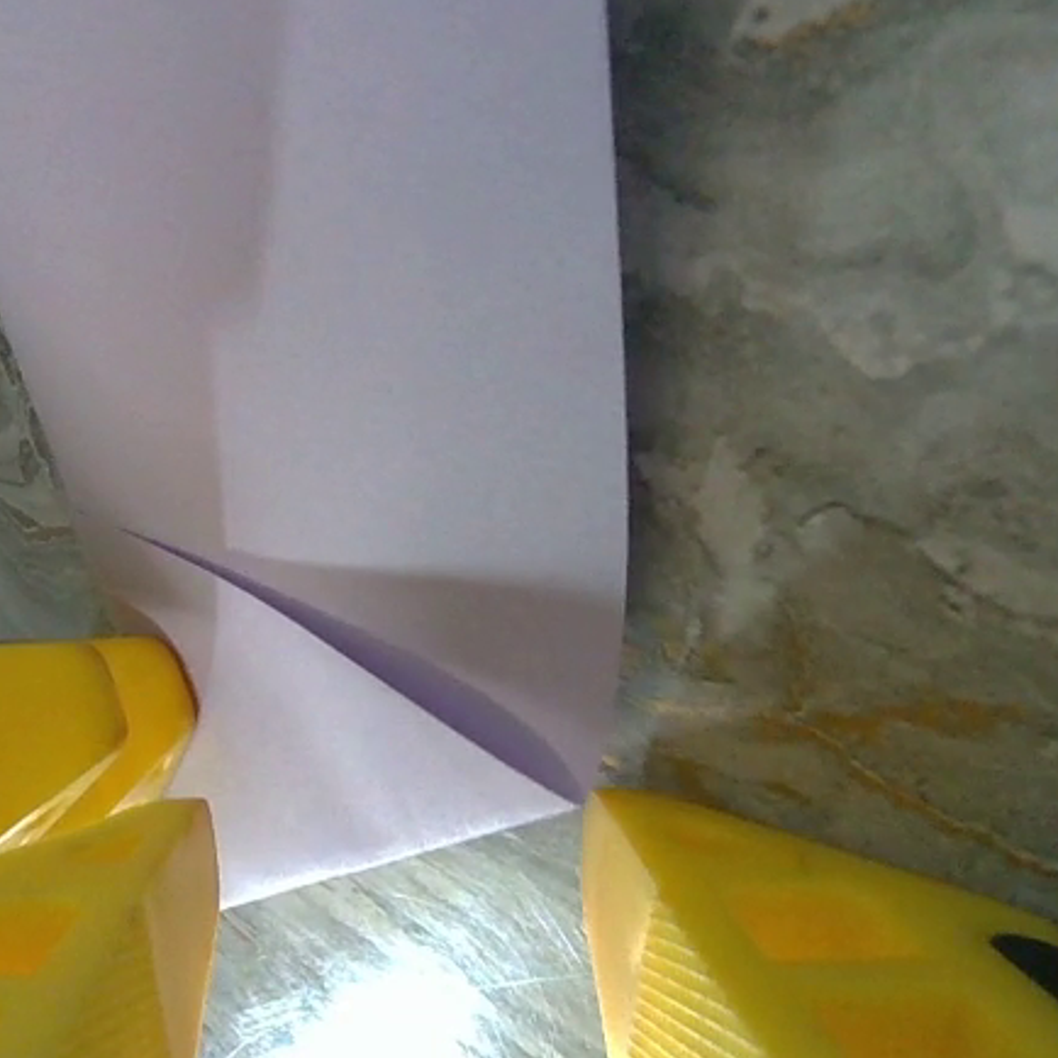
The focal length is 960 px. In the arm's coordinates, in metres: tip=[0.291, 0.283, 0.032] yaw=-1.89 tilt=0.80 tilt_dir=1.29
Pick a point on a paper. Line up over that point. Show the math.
Paper: pixel (388, 381)
Where the gripper would land: (491, 769)
Error right in the picture ≈ -0.012 m
Error up in the picture ≈ 0.041 m
Picture right, in the arm's axes = (cos(yaw), sin(yaw)) = (cos(-1.89), sin(-1.89)) = (-0.314, -0.949)
Picture up, in the arm's axes = (-sin(yaw), cos(yaw)) = (0.949, -0.314)
Move = error right · picture right + error up · picture up = -0.012 · (-0.314, -0.949) + 0.041 · (0.949, -0.314) = (0.043, -0.001) m
Target = tip + move = (0.291, 0.283) + (0.043, -0.001) = (0.334, 0.282) m
Distance to move = √(0.043² + (-0.001)²) = 0.043 m
Lined up to begin with (within 0.02 m)? 0.043 ≥ 0.02, so no
